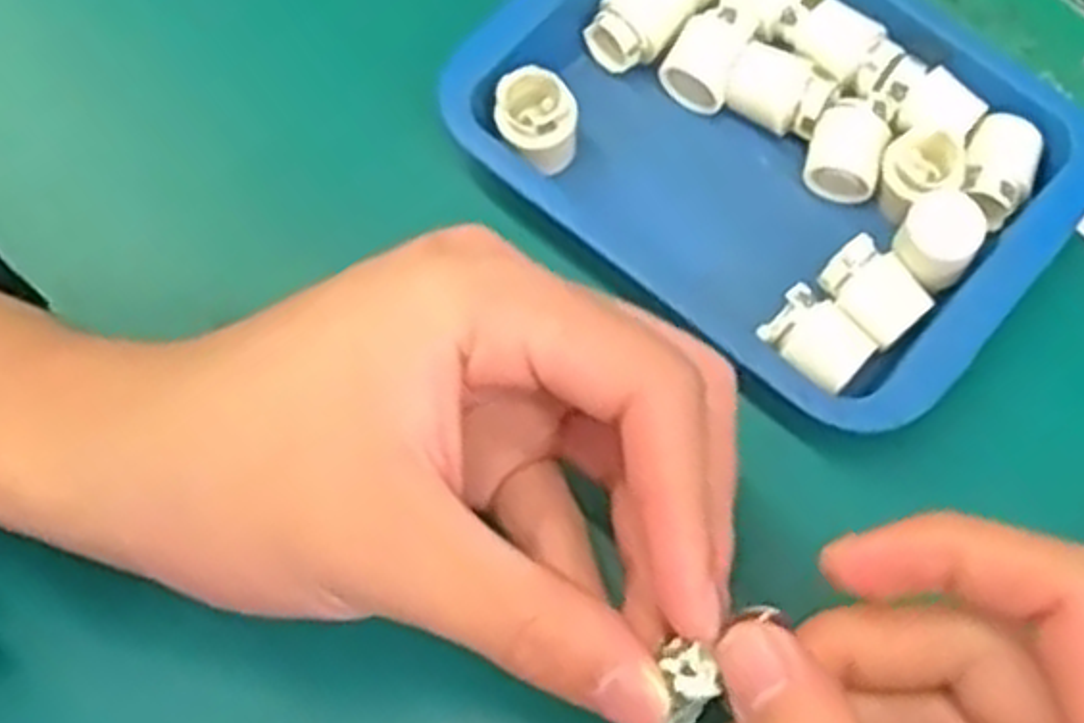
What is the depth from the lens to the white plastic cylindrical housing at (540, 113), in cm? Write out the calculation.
Opposite edges: (538, 65), (538, 172)
Physical span parallel to the image plane: about 2.9 cm
Span in the image = 172 - 65 = 107 px
Focal length: about 1310 px
Distance from the camera = focal length * physical span / span in the image = 1310 * 2.9 / 107 = 35.5 cm
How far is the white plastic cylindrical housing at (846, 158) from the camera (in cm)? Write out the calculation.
Opposite edges: (861, 99), (831, 202)
Physical span parallel to the image plane: about 2.9 cm
Span in the image = sqrt((861 - 831)^2 + (202 - 99)^2) = 107 px
Distance from the camera = focal length * physical span / span in the image = 1310 * 2.9 / 107 = 35.5 cm
